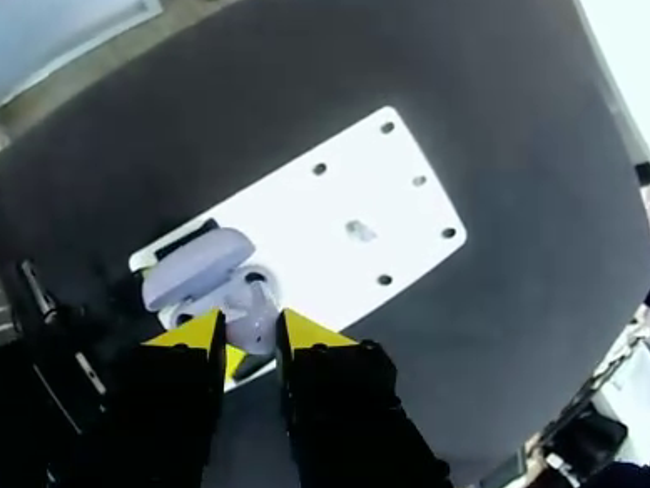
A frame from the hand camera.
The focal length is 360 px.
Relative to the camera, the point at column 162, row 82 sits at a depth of 299mm.
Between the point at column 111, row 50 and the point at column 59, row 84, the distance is 237mm.
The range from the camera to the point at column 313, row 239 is 320mm.
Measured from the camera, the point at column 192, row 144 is 306mm away.
